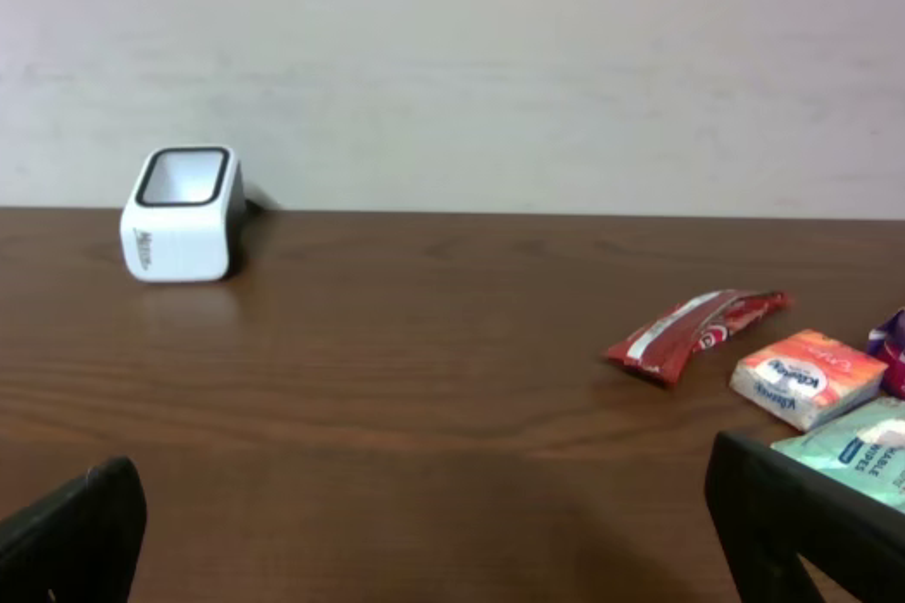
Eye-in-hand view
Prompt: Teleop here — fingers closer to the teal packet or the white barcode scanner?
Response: The teal packet

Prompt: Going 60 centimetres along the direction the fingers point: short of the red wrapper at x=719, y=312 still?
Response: No

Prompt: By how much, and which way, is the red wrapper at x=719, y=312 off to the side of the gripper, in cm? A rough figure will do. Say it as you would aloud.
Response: Twenty-two centimetres to the right

